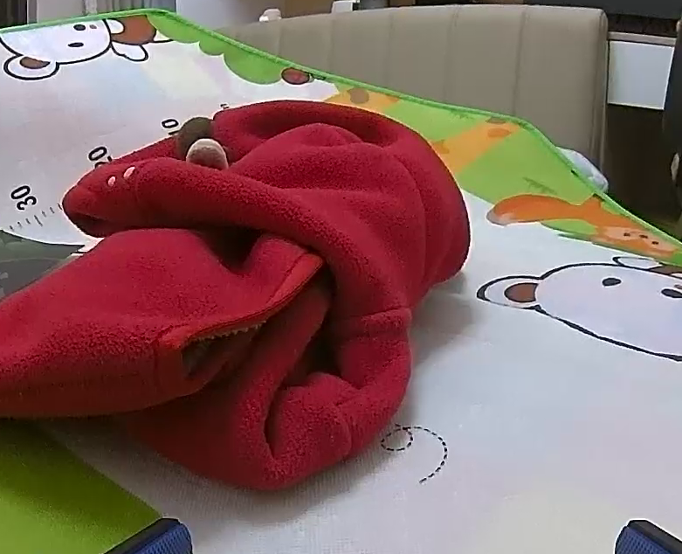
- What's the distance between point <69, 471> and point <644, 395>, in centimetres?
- I'd say 26.2 cm.
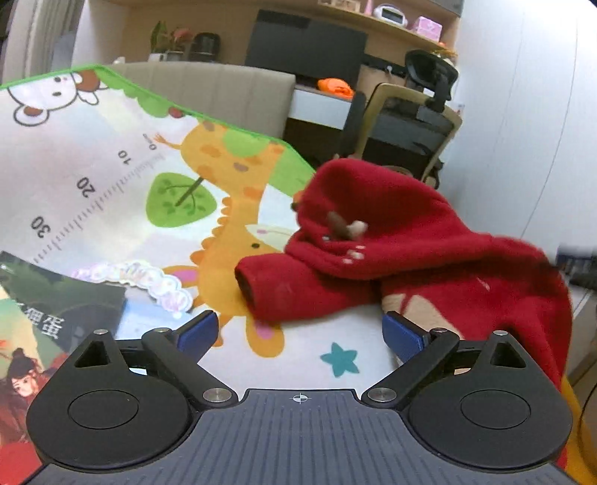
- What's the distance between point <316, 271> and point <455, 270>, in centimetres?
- I'd say 15.8 cm.
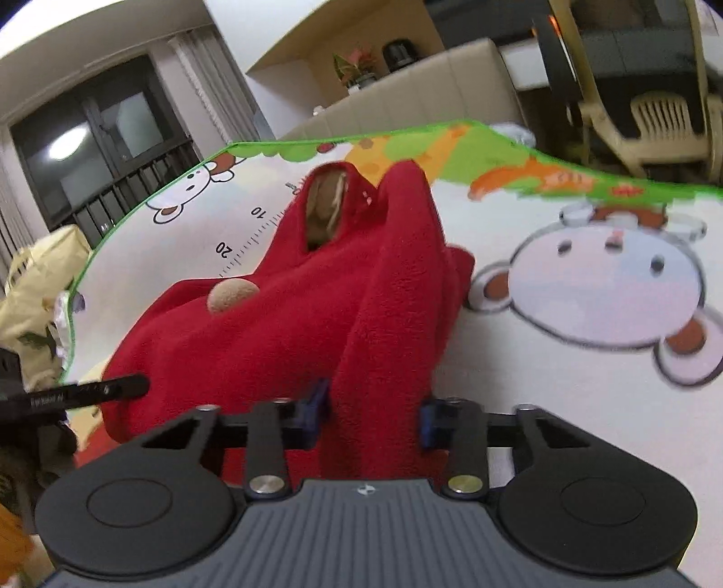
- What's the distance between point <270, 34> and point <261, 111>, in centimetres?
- I'd say 54.0 cm.
